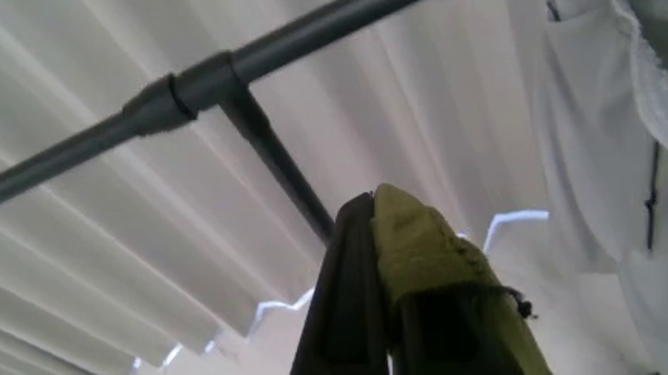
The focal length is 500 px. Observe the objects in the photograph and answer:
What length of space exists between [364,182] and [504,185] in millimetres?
409

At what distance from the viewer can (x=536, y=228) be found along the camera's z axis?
145.1cm

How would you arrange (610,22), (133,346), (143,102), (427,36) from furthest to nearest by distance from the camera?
(133,346) > (427,36) > (610,22) > (143,102)

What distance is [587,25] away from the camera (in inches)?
17.84

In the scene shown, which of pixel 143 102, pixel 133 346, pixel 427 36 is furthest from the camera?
pixel 133 346

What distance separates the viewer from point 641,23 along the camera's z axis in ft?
1.36

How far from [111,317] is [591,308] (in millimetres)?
1335

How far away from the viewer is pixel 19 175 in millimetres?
366

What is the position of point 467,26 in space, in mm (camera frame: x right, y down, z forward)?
(268, -323, 1022)

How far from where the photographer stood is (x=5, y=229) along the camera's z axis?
1151 mm

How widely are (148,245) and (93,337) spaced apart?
1.453ft

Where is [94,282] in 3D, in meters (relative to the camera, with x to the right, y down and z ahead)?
(-0.649, 0.258, 1.325)

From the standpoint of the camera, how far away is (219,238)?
1.35m

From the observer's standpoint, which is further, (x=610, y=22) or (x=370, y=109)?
(x=370, y=109)

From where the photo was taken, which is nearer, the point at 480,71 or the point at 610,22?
the point at 610,22

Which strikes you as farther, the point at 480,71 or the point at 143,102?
the point at 480,71

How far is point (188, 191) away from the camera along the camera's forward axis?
1.21 m

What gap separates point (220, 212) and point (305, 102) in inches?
15.47

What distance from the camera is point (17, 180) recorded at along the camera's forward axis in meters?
0.37

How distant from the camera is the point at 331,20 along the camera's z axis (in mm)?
293

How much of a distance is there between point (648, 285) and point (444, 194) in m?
0.74

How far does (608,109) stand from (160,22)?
73.1 centimetres

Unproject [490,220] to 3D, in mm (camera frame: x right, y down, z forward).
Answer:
(463, 100, 1470)
